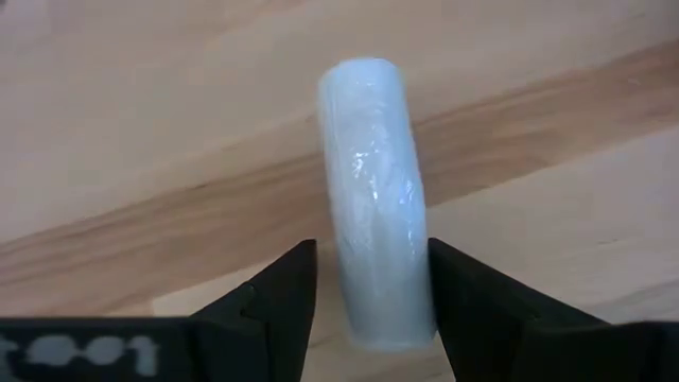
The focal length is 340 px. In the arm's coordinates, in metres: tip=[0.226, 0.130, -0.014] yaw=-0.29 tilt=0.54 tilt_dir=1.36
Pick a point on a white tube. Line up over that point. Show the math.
White tube: pixel (371, 159)
Where the gripper would land: (373, 254)
Offset right in the picture: about 0.000 m
Offset up in the picture: about 0.025 m
Picture right, in the arm's axes = (cos(yaw), sin(yaw)) = (cos(-0.29), sin(-0.29)) = (0.958, -0.286)
Picture up, in the arm's axes = (-sin(yaw), cos(yaw)) = (0.286, 0.958)
Move = offset right * picture right + offset up * picture up = 0.000 * (0.958, -0.286) + 0.025 * (0.286, 0.958) = (0.007, 0.024) m
Target = tip + move = (0.226, 0.130) + (0.007, 0.024) = (0.233, 0.154) m
Distance to move = sqrt(0.007^2 + 0.024^2) = 0.025 m
Lined up already (within 0.02 m)? 0.025 >= 0.02, so no
